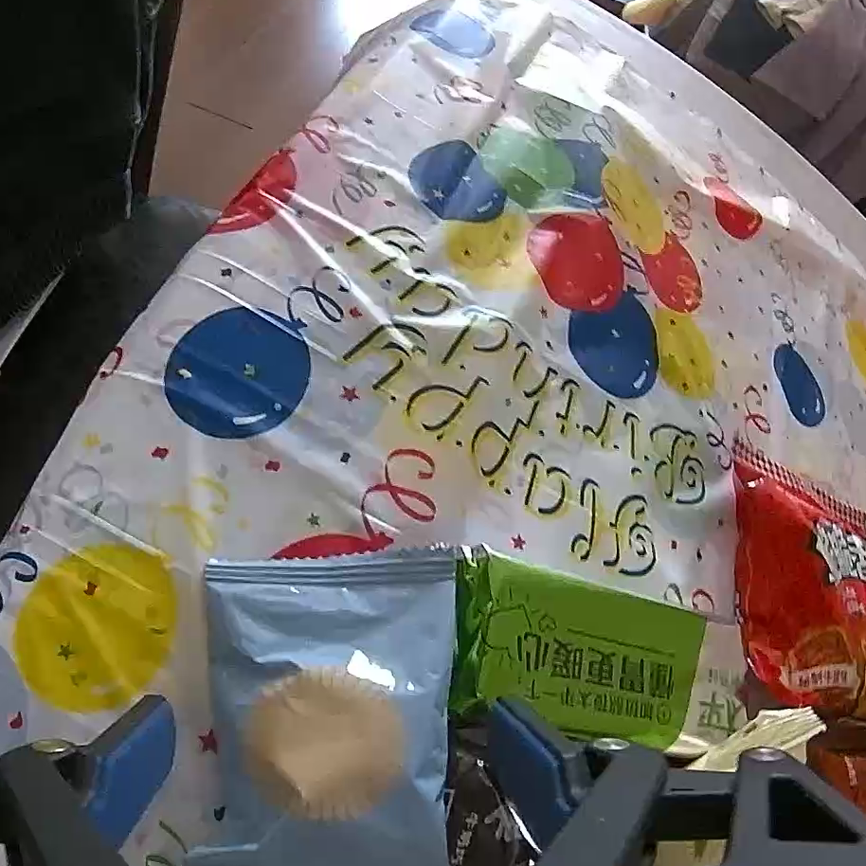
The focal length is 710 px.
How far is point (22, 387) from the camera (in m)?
0.486
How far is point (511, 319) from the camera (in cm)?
23.3
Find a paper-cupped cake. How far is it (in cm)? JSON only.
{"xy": [328, 714], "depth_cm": 15.2}
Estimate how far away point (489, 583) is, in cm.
18.0
